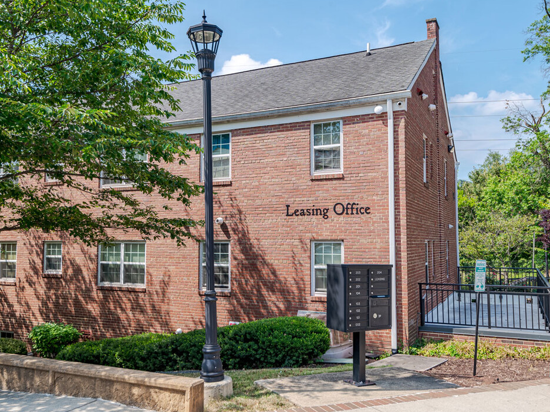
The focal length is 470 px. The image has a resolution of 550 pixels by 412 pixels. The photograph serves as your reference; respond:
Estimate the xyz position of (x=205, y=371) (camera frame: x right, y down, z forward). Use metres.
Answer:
(-1.00, 2.36, 6.63)

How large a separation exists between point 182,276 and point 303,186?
4.49m

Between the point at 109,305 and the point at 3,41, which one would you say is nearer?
the point at 3,41

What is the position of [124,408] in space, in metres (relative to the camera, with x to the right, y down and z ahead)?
(-2.01, 2.70, 6.16)

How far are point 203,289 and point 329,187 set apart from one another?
4.61m

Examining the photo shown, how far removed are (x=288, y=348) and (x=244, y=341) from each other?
99 centimetres

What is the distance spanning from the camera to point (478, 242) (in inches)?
1171

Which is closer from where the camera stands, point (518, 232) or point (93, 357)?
point (93, 357)

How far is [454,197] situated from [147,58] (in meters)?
16.9

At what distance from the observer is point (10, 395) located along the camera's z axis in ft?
23.1

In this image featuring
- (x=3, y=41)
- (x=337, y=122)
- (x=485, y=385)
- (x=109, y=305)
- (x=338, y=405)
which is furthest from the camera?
(x=109, y=305)

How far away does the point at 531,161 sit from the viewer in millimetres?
33887

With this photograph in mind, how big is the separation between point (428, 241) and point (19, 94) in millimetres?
12081

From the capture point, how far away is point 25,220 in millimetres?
10513

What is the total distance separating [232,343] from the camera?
9.63 meters

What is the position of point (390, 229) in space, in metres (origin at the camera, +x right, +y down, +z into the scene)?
(2.77, 0.56, 11.20)

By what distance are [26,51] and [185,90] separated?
9.05m

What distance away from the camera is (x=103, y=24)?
943 cm

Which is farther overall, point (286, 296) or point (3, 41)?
point (286, 296)

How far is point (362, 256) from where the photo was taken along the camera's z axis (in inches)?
454

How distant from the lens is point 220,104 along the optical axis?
1459 centimetres

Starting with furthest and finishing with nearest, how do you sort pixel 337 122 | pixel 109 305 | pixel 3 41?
pixel 109 305
pixel 337 122
pixel 3 41

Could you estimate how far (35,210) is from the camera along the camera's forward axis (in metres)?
10.7
